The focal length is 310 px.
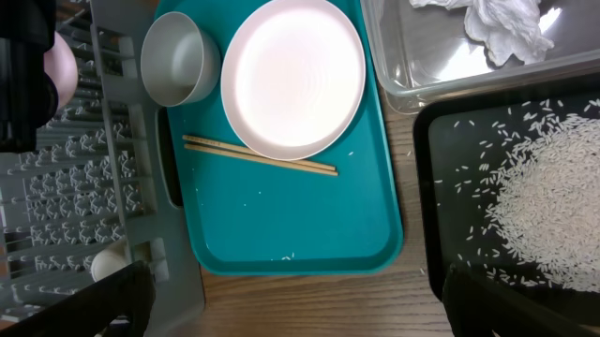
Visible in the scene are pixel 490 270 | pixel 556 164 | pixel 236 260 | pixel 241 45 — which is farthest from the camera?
pixel 236 260

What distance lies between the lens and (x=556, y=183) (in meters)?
0.254

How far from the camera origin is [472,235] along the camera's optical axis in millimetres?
289

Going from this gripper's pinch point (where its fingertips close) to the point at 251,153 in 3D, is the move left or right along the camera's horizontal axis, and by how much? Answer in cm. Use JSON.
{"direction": "left", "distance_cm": 5.9}

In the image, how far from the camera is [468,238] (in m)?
0.291

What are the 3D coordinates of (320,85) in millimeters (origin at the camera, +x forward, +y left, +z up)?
(344, -26, 92)

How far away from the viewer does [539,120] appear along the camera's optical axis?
0.258 meters

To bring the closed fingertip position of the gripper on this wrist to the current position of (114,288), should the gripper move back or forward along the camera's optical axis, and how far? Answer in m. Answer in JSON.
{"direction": "back", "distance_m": 0.019}

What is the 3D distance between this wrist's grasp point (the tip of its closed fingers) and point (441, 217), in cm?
25.1

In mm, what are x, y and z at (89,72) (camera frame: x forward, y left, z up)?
(388, 267, 122)

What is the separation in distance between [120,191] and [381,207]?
317 millimetres

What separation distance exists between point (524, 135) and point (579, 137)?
1.43 inches

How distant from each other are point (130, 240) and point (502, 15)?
448mm

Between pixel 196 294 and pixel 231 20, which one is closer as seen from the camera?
pixel 231 20

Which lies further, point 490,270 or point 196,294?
point 196,294

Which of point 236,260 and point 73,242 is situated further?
point 73,242

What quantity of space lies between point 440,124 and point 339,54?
12.7cm

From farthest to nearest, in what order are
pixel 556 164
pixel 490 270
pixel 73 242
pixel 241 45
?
pixel 73 242 → pixel 241 45 → pixel 490 270 → pixel 556 164

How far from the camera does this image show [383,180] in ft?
1.056

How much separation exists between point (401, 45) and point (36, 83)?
0.318 metres

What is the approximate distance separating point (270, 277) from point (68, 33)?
49.9cm

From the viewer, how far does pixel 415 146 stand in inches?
11.71

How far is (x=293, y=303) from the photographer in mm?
392

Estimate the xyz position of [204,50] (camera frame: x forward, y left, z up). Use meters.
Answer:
(0.362, 0.111, 0.140)

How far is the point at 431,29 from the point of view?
0.946 ft

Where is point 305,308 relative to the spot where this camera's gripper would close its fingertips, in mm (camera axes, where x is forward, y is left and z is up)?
(290, -10, -144)

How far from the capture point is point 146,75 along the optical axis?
1.375 feet
